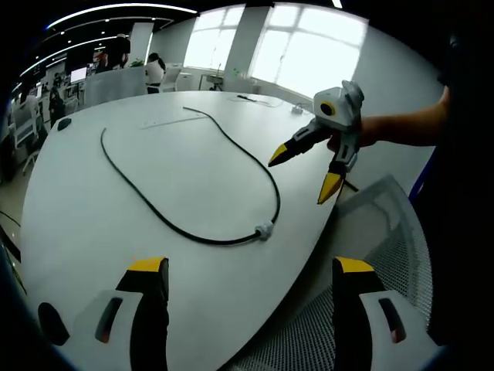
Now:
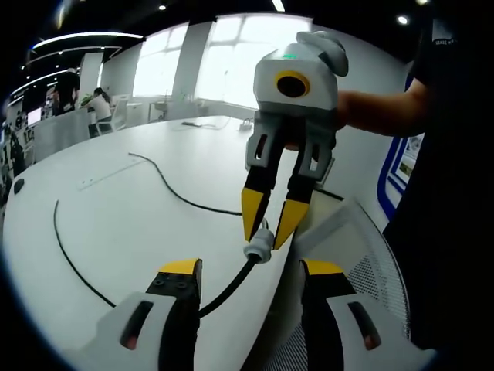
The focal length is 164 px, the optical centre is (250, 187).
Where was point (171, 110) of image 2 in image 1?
[223, 83]
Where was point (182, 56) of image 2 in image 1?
[237, 36]
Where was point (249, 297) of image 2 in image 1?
[297, 236]
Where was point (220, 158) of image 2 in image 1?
[275, 129]
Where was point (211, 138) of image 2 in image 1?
[266, 113]
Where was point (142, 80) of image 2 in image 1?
[194, 53]
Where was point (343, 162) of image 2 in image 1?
[381, 167]
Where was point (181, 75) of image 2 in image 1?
[235, 53]
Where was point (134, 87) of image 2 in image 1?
[185, 58]
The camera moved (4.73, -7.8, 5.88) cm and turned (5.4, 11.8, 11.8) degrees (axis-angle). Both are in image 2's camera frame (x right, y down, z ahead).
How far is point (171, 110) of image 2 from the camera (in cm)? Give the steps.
Match in image 1: (223, 83)
Lens distortion: too large to triangulate
Depth: about 142.1 cm
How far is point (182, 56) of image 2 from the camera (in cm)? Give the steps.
Match in image 1: (237, 36)
Lens distortion: too large to triangulate
Depth: about 235.7 cm
